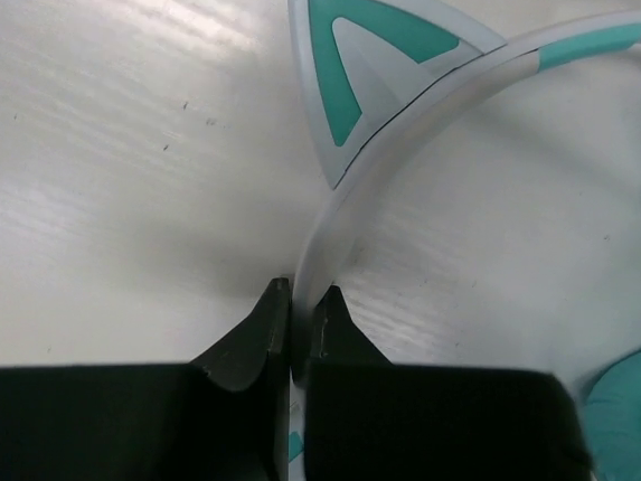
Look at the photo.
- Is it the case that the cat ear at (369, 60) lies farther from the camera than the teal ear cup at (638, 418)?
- No.
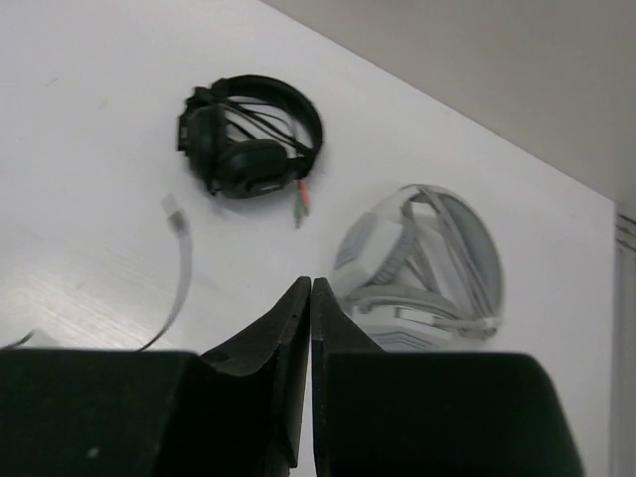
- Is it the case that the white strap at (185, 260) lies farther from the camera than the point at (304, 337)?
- Yes.
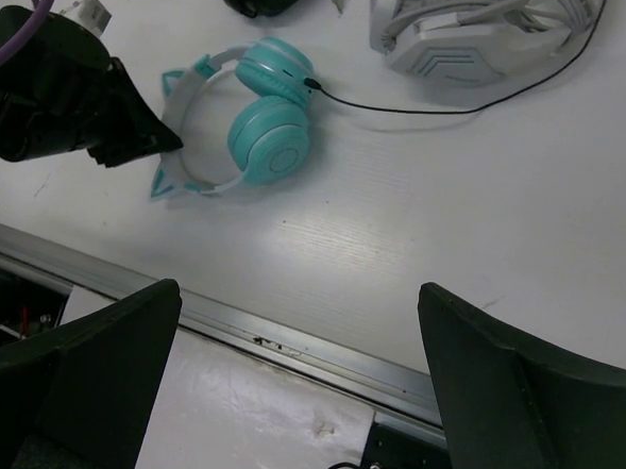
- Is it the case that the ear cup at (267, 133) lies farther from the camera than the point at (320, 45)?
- No.
